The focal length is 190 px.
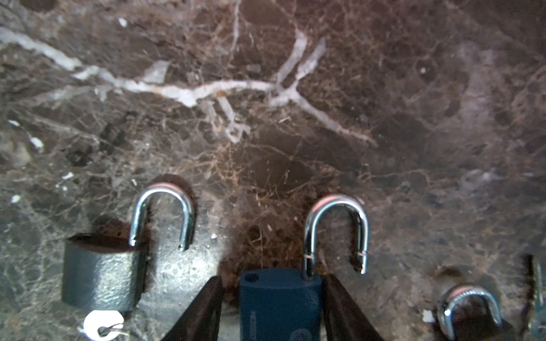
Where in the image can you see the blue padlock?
[279,304]

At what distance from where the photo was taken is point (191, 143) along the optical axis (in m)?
0.09

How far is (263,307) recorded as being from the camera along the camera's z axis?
82 millimetres

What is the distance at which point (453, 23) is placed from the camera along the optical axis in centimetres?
8.4

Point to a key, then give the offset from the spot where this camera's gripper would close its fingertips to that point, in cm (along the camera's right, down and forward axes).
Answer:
[101,324], offset (-8.1, 1.7, -0.2)

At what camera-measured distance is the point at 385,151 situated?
0.09 m

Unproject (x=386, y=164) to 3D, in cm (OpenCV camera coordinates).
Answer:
(5.4, -0.6, 9.0)

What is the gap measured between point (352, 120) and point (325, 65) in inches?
1.03

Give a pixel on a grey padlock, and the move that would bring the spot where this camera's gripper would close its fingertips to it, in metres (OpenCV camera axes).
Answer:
(100, 277), offset (-0.074, -0.009, -0.010)

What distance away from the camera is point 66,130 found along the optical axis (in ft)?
0.29

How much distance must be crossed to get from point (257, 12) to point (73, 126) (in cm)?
9.8

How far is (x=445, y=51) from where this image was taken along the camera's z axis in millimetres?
85

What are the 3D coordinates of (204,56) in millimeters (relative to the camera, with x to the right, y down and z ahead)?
(-30, -50, 86)

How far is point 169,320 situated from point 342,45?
0.497 feet

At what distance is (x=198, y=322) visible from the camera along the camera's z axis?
64 millimetres

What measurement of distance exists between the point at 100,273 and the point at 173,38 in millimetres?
102

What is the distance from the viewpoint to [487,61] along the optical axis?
85mm
